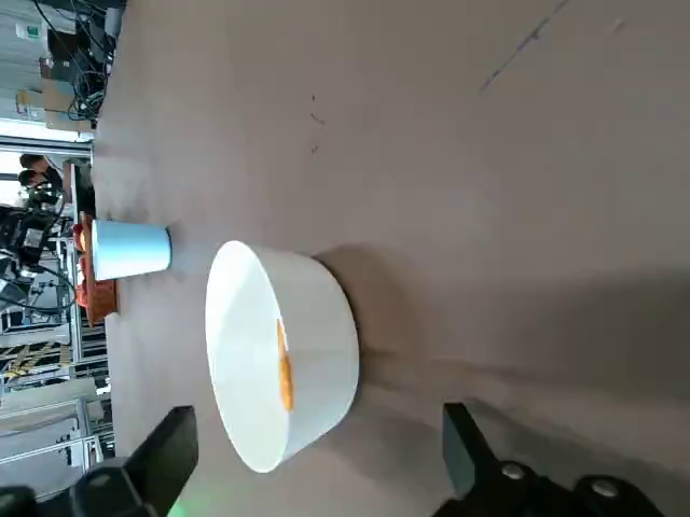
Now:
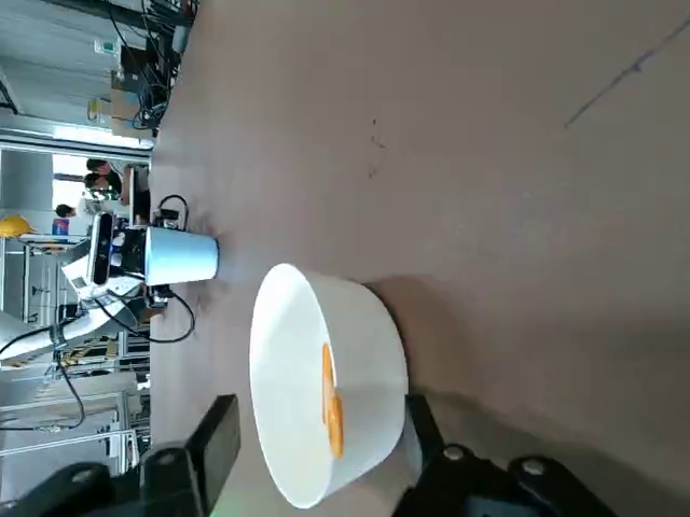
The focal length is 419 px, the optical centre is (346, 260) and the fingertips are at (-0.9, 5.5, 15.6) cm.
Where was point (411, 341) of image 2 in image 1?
[359, 308]
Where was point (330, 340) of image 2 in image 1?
[281, 315]
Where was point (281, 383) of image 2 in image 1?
[239, 364]
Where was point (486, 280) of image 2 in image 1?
[422, 242]
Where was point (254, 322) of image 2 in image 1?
[208, 304]
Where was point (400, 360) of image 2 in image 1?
[350, 327]
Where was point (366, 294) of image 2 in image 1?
[315, 266]
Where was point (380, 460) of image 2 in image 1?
[334, 423]
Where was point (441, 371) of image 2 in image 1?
[388, 332]
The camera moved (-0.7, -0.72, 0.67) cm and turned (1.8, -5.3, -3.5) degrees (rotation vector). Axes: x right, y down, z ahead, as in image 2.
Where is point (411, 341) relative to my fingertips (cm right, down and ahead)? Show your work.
Match in image 1: (359, 308)
Lens distortion: small
With the camera's turn undone = (359, 308) rotated by (-1.8, 5.3, 3.5) degrees = (395, 324)
Disparity in y = 324 - 341 = -17 px
Pixels from centre = 324 - 260 = 64 px
Depth = (focal length * move down - pixels from centre * move ahead) / disparity = (419 * (-0.72) - 64 * 0.67) / (-17) = (-301.68 - 42.88) / (-17) = -344.56 / (-17) = 20.3 cm
Right of the camera = (x - centre x) * depth / focal length = (411 - 346) * 20.3 / 419 = 3.1 cm
Down from the camera = (y - centre y) * depth / focal length = (341 - 260) * 20.3 / 419 = 3.9 cm
Offset = (right, down, depth) - fingertips = (3.1, 3.9, 20.3) - (-0.9, 5.5, 15.6) = (4.0, -1.6, 4.7) cm
Between the fingers? no
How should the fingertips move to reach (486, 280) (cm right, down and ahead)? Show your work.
Match in image 1: (422, 242)
Lens distortion: small
With the camera's turn undone = (422, 242) rotated by (-1.8, 5.3, 3.5) degrees = (463, 261)
Disparity in x = 463 - 486 = -23 px
Pixels from centre = 463 - 346 = 117 px
Depth = (focal length * move right - pixels from centre * move ahead) / disparity = (419 * (-0.7) - 117 * 0.67) / (-23) = (-293.3 - 78.39) / (-23) = -371.69 / (-23) = 16.2 cm
Right of the camera = (x - centre x) * depth / focal length = (486 - 346) * 16.2 / 419 = 5.4 cm
Down from the camera = (y - centre y) * depth / focal length = (280 - 260) * 16.2 / 419 = 0.8 cm
Offset = (right, down, depth) - fingertips = (5.4, 0.8, 16.2) - (-0.9, 5.5, 15.6) = (6.3, -4.7, 0.6) cm
Between the fingers? no
